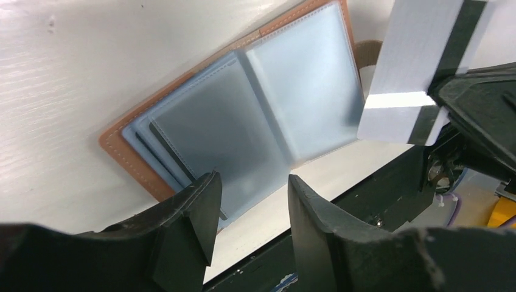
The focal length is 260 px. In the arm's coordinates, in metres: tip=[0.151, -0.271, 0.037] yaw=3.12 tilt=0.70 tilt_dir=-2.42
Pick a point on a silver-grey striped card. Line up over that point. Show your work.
Silver-grey striped card: pixel (420, 73)
Where the gripper would land: (236, 163)
Error right in the picture ~ 0.098 m
Error up in the picture ~ 0.054 m
Picture right, in the arm's axes = (cos(yaw), sin(yaw)) = (cos(3.12), sin(3.12)) = (-1.000, 0.022)
Picture up, in the arm's axes = (-sin(yaw), cos(yaw)) = (-0.022, -1.000)
Move = error right * picture right + error up * picture up = 0.098 * (-1.000, 0.022) + 0.054 * (-0.022, -1.000) = (-0.099, -0.052) m
New position = tip + move = (0.151, -0.271) + (-0.099, -0.052) = (0.052, -0.323) m
Length of the move = sqrt((-0.099)**2 + (-0.052)**2) = 0.112 m
Lined up before the move (within 0.02 m)? 0.112 >= 0.02, so no
